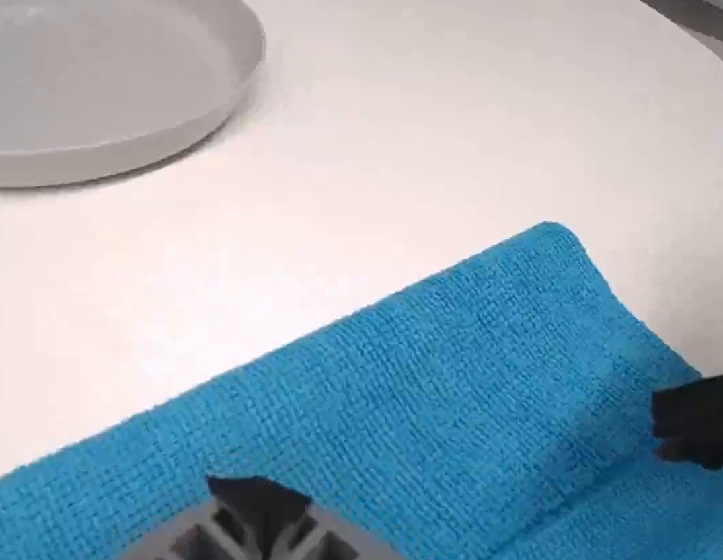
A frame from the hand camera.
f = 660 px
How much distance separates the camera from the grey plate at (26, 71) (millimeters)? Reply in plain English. I'd say 252 millimetres.
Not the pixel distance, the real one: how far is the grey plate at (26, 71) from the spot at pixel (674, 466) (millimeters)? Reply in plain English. Looks like 269 millimetres.
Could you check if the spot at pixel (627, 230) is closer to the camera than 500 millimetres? Yes
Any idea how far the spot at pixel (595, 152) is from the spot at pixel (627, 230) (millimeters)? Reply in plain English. It's about 55 millimetres.
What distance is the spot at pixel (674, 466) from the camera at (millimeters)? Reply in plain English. I'd say 171 millimetres.
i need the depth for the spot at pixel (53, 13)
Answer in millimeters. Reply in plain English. It's roughly 289 millimetres from the lens.
